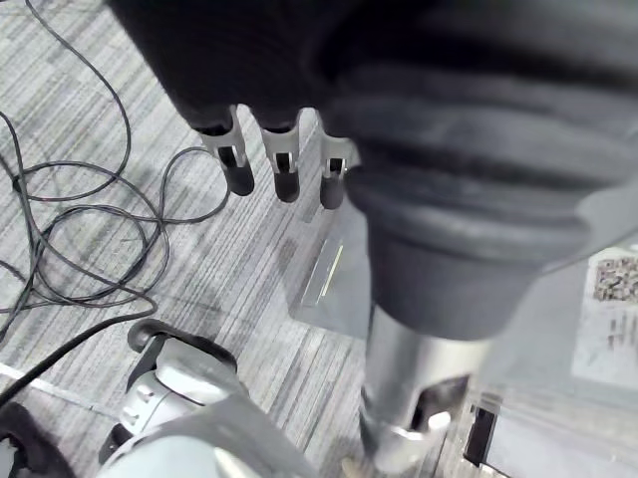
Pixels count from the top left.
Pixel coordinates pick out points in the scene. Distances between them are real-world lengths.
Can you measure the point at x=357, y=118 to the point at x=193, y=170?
62.7 cm

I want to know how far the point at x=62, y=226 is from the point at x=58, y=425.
32.8 cm

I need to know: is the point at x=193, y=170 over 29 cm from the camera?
Yes

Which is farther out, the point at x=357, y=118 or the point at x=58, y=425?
The point at x=58, y=425

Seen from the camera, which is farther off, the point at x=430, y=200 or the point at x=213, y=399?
The point at x=213, y=399

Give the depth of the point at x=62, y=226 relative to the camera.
51.9 cm

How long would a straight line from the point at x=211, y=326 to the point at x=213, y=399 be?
36.7 cm

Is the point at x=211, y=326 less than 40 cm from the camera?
No

